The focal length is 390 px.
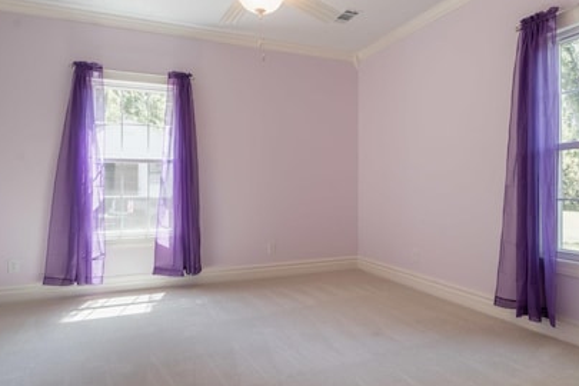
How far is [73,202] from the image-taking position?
395 cm

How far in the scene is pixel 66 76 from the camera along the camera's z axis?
406cm

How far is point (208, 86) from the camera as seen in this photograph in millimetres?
4531

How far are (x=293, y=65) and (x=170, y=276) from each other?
115 inches

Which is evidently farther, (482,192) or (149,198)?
(149,198)

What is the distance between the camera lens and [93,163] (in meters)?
4.03

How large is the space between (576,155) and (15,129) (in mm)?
4884

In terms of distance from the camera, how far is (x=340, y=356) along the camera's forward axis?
2.53 metres

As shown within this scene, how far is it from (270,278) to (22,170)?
2769 mm

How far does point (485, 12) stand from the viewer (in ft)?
10.6

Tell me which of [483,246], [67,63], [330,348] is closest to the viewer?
[330,348]

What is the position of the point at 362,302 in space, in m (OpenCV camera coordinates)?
(0.72, 1.05, 3.68)

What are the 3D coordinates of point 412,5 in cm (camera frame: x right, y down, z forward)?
(122, -185, 368)

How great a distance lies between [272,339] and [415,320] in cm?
120

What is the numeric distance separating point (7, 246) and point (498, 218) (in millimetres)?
4523

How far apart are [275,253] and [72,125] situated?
2562 mm

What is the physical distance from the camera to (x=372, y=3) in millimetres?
3665

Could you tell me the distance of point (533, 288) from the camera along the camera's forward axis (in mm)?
2657

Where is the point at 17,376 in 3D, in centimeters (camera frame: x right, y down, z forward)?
(-157, 107, 242)

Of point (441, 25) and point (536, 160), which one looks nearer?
point (536, 160)

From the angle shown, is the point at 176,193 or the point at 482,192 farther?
the point at 176,193

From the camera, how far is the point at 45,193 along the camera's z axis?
4.03 meters

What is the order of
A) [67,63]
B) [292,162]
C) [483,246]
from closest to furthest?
[483,246]
[67,63]
[292,162]
